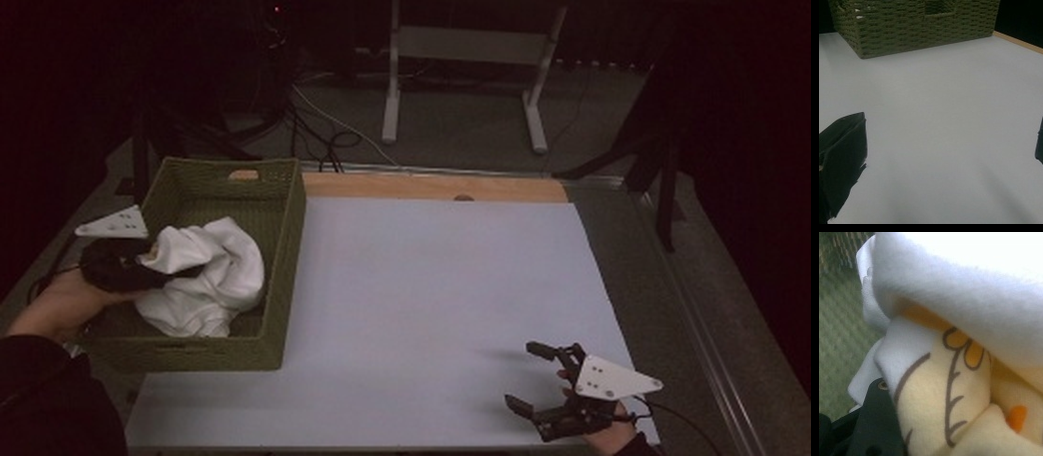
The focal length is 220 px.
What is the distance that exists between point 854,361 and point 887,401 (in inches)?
7.79

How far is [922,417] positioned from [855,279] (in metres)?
0.314

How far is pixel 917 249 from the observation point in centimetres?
5.8

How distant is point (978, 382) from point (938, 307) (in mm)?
25

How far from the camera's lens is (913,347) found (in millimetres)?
63

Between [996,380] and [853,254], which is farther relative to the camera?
[853,254]

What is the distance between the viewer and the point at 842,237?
29.0 centimetres

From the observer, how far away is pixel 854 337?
27.7 centimetres

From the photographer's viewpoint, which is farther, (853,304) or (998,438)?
(853,304)

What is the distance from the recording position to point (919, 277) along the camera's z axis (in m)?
0.057

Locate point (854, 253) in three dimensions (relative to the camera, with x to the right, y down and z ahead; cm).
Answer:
(-10.8, -12.8, 30.5)

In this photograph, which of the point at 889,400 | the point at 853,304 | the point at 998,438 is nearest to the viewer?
the point at 998,438

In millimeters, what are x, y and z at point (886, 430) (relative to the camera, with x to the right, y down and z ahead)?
(-13, 26, 65)

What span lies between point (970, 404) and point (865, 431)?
3.2 centimetres

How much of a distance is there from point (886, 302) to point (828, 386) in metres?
0.212

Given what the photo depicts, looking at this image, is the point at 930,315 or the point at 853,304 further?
the point at 853,304

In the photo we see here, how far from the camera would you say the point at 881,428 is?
0.214 feet

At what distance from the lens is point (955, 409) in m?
0.060

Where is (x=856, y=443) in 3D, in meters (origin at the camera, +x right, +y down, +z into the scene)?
(-0.020, 0.027, 0.059)

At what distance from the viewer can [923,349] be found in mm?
63

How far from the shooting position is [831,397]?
23.7 cm

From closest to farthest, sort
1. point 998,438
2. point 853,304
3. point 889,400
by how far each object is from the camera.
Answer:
point 998,438
point 889,400
point 853,304
